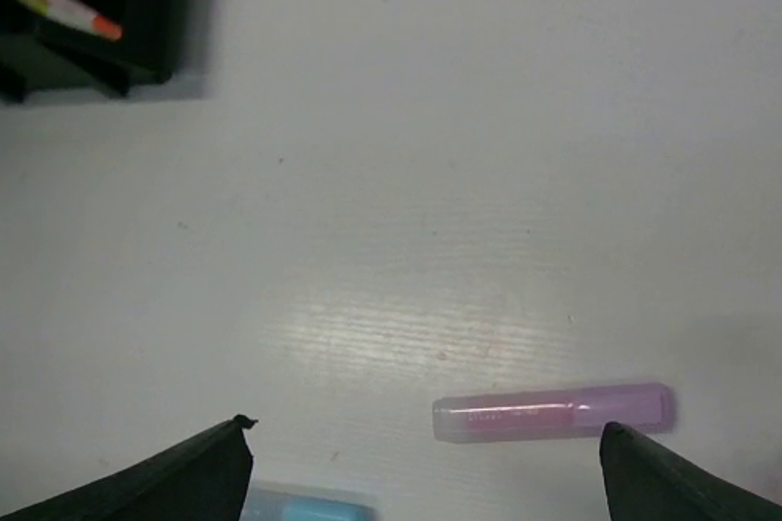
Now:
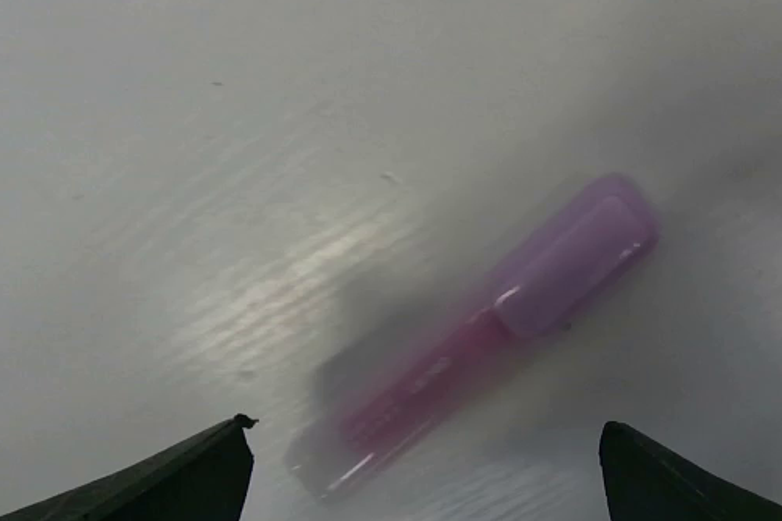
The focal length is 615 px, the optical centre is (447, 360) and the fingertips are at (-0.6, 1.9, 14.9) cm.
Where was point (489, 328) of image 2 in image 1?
[565, 414]
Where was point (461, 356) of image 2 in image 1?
[543, 414]
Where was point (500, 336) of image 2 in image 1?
[567, 421]
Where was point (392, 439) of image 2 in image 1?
[489, 429]
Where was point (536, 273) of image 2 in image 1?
[600, 406]
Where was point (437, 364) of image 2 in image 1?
[530, 410]
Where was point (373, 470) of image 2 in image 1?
[469, 439]
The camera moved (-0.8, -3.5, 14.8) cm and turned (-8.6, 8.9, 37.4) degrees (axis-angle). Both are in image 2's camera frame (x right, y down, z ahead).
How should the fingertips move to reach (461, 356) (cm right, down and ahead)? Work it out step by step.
Match in image 1: (543, 414)
Lens distortion: small
Without the rotation = (543, 414) rotated by (8.6, -8.9, -37.4) degrees = (437, 289)
Parallax in y = 289 − 356 = -67 px
Pixels from centre = 289 − 360 = -71 px
Depth = (focal length × move down − pixels from centre × move ahead) / parallax = (615 × (-3.5) − (-71) × 14.8) / (-67) = (-2152.5 − (-1050.8)) / (-67) = -1101.7 / (-67) = 16.4 cm
Right of the camera = (x − centre x) × depth / focal length = (461 − 447) × 16.4 / 615 = 0.4 cm
Down from the camera = (y − centre y) × depth / focal length = (356 − 360) × 16.4 / 615 = -0.1 cm
Offset = (right, down, depth) − fingertips = (0.4, -0.1, 16.4) − (-0.6, 1.9, 14.9) = (1.0, -2.0, 1.5) cm
Would closing now pinch that exact spot? no
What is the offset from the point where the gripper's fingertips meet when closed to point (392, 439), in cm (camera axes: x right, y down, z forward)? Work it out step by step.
Match in image 1: (489, 429)
Lens distortion: small
Without the rotation = (489, 429) rotated by (8.6, -8.9, -37.4) degrees = (404, 333)
Parallax in y = 333 − 439 = -106 px
Pixels from centre = 333 − 360 = -27 px
Depth = (focal length × move down − pixels from centre × move ahead) / parallax = (615 × (-3.5) − (-27) × 14.8) / (-106) = (-2152.5 − (-399.6)) / (-106) = -1752.9 / (-106) = 16.5 cm
Right of the camera = (x − centre x) × depth / focal length = (392 − 447) × 16.5 / 615 = -1.5 cm
Down from the camera = (y − centre y) × depth / focal length = (439 − 360) × 16.5 / 615 = 2.1 cm
Offset = (right, down, depth) − fingertips = (-1.5, 2.1, 16.5) − (-0.6, 1.9, 14.9) = (-0.9, 0.2, 1.6) cm
Would closing now pinch that exact spot? maybe
